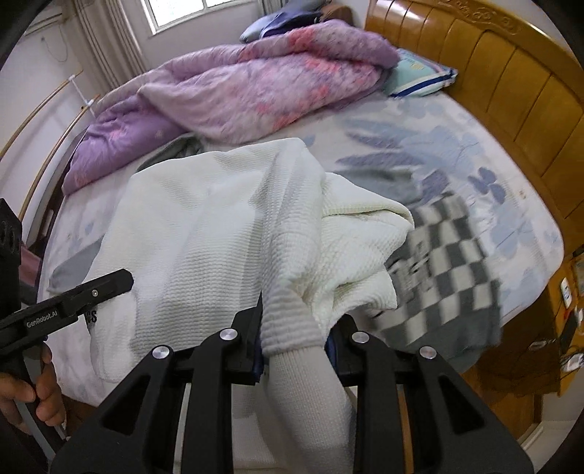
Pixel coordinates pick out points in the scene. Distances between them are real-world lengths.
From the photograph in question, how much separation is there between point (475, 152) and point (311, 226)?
79.2 cm

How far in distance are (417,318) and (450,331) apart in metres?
0.073

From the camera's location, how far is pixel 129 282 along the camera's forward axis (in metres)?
0.138

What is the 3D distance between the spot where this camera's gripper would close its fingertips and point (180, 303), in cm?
7.9

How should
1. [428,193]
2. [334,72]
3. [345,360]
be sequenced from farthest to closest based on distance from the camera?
[334,72], [428,193], [345,360]

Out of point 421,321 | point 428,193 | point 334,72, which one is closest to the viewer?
point 421,321

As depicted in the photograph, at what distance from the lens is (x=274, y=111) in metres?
0.640

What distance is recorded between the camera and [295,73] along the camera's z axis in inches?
24.72

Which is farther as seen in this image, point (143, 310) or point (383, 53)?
point (383, 53)

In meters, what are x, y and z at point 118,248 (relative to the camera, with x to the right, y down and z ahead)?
(-0.147, 0.012, 0.147)

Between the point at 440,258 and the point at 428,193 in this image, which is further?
the point at 428,193

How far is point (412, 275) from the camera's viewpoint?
1.017 feet

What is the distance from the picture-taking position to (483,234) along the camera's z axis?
0.391 m

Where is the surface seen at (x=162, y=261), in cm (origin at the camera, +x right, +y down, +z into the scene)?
(-10.1, 2.1, 15.4)

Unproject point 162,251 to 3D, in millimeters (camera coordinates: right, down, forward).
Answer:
(-104, 13, 158)

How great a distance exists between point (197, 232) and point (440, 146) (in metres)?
0.737

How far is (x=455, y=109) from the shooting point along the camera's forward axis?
0.668 m

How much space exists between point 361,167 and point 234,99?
0.472 m

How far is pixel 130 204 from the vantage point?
170mm

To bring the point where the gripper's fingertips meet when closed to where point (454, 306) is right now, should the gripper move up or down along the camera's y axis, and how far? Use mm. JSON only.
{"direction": "down", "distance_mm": 81}

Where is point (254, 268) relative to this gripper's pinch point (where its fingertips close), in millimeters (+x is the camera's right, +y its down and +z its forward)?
(-27, -15, 16)

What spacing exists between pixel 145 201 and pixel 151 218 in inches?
0.84

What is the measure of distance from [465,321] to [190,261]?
400 mm

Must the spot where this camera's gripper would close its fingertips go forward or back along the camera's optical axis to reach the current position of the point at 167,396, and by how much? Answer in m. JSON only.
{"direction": "back", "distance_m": 0.079}

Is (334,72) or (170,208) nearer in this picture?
(170,208)

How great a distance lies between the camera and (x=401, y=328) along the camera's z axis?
28.8 centimetres

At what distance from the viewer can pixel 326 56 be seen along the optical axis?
63.0 cm
